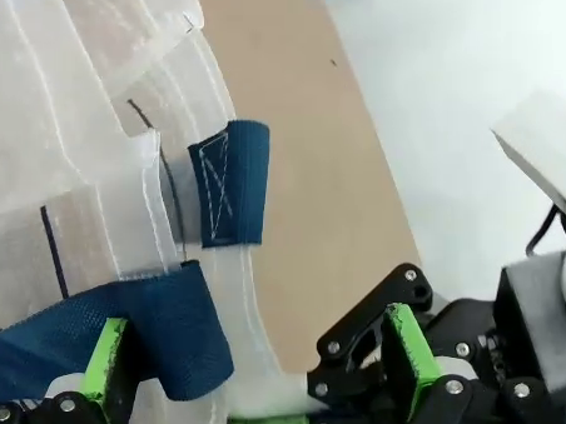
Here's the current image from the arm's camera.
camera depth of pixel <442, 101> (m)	1.256
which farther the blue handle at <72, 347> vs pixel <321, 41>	pixel <321, 41>
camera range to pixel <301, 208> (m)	0.618
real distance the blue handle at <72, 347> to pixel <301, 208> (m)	0.496
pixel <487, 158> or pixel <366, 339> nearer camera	pixel <366, 339>
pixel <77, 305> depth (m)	0.133
